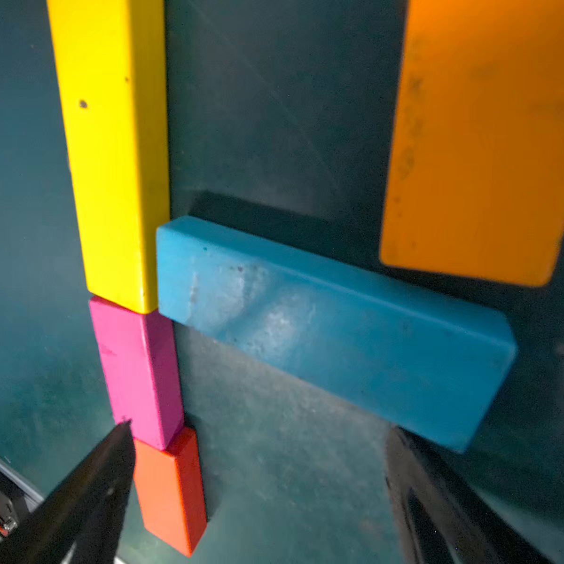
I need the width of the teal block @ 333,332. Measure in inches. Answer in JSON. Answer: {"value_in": 1.5}
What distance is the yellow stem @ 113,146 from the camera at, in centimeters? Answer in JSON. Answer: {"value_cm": 9.3}
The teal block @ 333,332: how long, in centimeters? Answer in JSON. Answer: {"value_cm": 9.0}
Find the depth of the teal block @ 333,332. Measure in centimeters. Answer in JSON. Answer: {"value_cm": 7.8}
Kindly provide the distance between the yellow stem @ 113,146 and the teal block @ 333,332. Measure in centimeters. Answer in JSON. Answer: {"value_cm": 7.9}
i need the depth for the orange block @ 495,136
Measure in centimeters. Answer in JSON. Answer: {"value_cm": 5.4}
